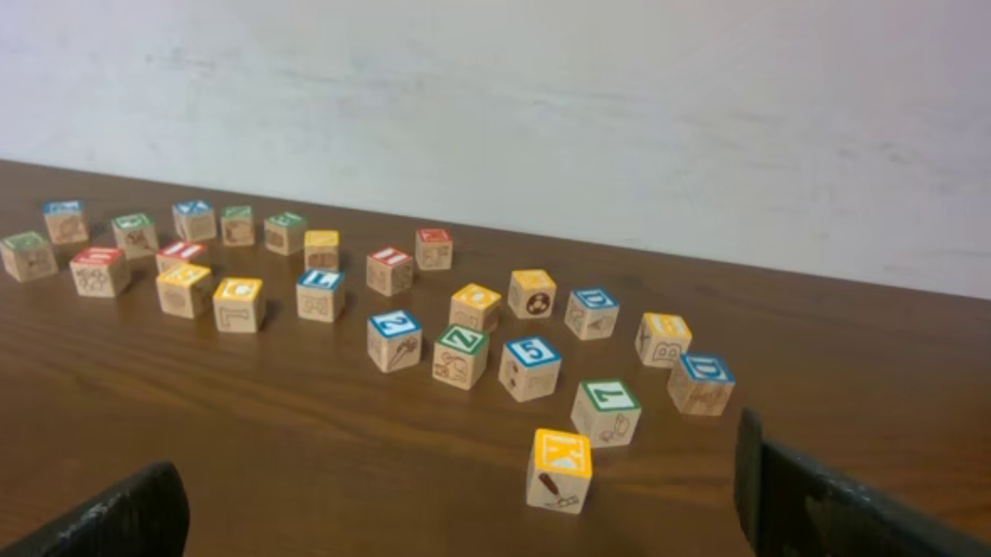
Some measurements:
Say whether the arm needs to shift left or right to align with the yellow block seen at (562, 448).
right
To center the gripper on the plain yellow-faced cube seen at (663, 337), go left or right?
right
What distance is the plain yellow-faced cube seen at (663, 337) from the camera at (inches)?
about 16.1 inches
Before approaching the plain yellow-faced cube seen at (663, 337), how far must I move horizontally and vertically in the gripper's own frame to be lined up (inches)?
6.3 inches to the right, 4.9 inches down
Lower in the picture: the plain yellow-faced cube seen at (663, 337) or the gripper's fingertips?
the gripper's fingertips
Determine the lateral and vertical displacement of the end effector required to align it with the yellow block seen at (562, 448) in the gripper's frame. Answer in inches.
2.4 inches to the right, 5.0 inches down
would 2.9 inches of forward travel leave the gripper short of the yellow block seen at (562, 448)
yes
